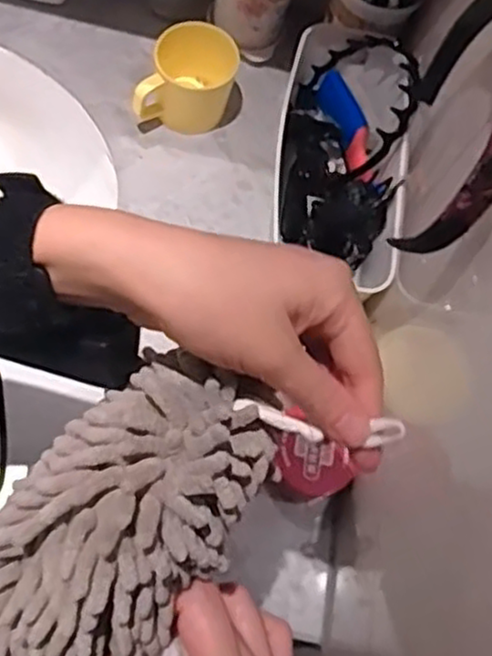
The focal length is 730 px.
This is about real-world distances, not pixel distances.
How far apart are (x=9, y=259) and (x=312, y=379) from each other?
12.8 centimetres

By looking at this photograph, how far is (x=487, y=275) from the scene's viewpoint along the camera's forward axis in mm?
629

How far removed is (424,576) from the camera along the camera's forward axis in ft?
1.97

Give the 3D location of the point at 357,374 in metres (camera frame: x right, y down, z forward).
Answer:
(0.045, 0.018, 0.308)

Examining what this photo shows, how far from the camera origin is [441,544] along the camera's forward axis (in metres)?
0.61

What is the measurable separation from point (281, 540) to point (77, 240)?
38.3 centimetres

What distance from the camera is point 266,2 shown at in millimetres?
669

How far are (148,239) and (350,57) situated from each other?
500 millimetres

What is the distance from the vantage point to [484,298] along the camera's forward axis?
631mm

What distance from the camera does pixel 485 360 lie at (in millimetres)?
652

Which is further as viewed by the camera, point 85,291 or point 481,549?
point 481,549

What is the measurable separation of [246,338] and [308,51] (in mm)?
492

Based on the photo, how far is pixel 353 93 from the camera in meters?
0.72

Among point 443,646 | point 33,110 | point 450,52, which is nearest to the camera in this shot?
point 450,52

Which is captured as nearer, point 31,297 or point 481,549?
point 31,297

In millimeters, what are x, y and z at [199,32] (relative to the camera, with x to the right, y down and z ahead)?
(-43, -276, 652)

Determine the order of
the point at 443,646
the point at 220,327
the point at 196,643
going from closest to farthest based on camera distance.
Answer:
1. the point at 220,327
2. the point at 196,643
3. the point at 443,646

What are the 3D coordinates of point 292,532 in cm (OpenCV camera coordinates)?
(3.4, 15.6, 58.9)

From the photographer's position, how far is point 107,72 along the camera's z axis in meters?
0.71

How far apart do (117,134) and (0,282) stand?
0.44m

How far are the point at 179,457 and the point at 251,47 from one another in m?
0.56

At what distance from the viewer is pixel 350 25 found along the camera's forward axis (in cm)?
66.8

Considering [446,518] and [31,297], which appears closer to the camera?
[31,297]
